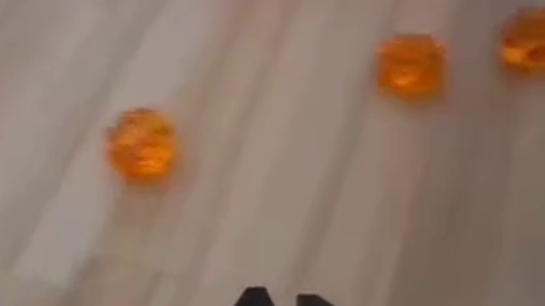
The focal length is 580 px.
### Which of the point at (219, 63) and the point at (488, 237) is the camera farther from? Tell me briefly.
The point at (219, 63), it's more distant.

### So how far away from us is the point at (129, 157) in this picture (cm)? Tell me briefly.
Close to 18.8 centimetres.

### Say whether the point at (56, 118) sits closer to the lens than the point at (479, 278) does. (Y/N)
N

